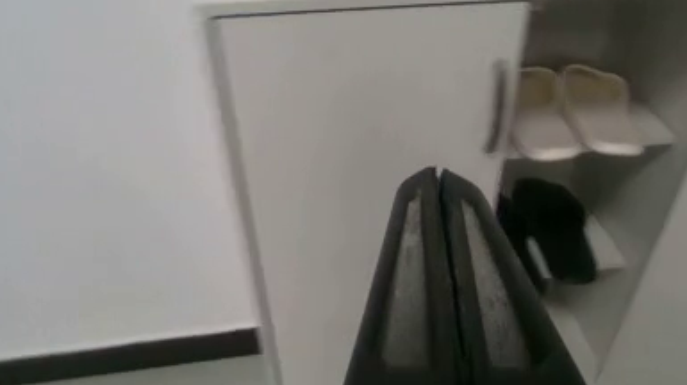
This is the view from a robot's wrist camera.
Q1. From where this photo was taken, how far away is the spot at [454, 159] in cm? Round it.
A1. 55 cm

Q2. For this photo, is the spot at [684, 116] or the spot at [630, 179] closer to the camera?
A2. The spot at [684, 116]

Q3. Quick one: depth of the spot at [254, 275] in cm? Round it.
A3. 59 cm

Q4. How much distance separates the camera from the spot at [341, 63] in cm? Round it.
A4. 47 cm

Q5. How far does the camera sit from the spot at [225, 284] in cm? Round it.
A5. 102 cm

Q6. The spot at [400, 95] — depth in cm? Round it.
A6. 50 cm

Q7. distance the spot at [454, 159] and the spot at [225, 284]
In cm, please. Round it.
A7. 59 cm

